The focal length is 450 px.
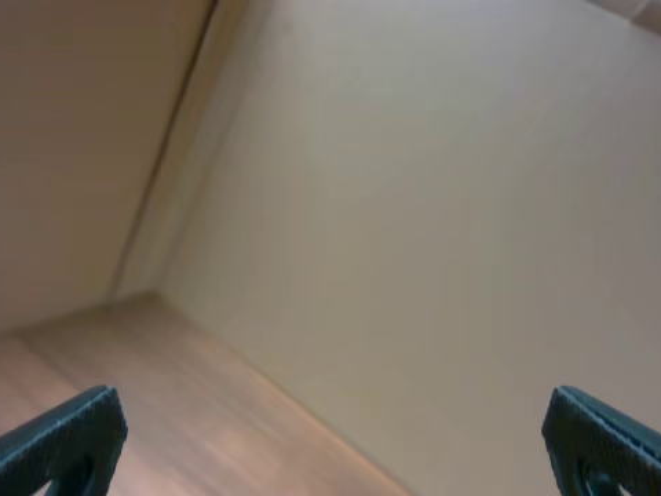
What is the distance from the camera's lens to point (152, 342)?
789mm

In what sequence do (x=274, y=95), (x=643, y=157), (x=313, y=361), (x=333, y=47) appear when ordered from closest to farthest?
(x=643, y=157), (x=333, y=47), (x=274, y=95), (x=313, y=361)

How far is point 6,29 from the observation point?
0.46 metres

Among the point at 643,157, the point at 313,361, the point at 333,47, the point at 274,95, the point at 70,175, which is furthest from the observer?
the point at 313,361

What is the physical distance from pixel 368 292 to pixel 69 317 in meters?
0.50

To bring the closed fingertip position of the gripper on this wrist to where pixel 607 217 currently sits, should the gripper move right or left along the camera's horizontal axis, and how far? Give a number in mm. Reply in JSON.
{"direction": "right", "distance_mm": 363}

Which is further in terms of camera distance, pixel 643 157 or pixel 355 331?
pixel 355 331

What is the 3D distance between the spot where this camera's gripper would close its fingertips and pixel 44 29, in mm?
577

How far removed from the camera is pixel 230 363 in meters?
0.83

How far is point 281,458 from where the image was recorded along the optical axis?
2.286 ft

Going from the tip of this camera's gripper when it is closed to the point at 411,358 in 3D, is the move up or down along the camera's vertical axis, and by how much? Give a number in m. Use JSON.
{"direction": "down", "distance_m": 0.147}

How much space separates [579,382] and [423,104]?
0.46 m

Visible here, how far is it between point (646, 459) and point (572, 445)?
21mm

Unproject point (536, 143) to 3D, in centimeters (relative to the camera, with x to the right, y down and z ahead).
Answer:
(27.9, -14.1, 59.8)

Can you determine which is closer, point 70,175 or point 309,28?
point 70,175

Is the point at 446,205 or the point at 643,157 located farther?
the point at 446,205

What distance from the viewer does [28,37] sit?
1.586 ft

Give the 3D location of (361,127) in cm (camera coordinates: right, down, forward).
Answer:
(4.9, -18.8, 69.8)

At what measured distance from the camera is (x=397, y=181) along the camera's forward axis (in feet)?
2.26

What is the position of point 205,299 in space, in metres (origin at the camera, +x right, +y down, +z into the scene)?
(-0.244, 0.102, 0.883)

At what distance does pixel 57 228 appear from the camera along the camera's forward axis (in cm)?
64.4

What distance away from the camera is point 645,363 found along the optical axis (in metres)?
0.59

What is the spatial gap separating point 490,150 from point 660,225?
0.23 m

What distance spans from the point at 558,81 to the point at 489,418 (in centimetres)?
49.7

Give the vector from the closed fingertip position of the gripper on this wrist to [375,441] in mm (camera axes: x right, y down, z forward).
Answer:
(77, 305, 683)

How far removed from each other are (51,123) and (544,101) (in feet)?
2.07

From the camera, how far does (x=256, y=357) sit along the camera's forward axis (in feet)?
2.80
